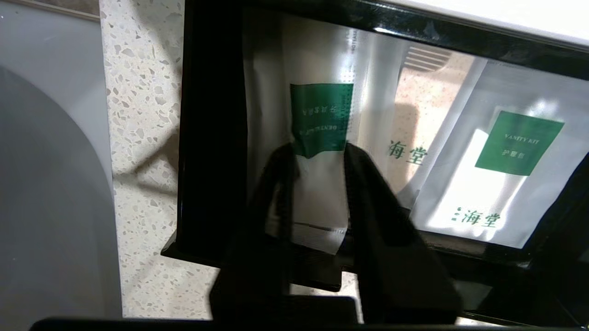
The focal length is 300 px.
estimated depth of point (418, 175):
15.2 centimeters
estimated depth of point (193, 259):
13.7 centimeters
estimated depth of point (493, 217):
15.6 centimeters
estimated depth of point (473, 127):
13.7 centimeters
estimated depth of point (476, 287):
15.8 centimeters
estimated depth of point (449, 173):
14.8 centimeters
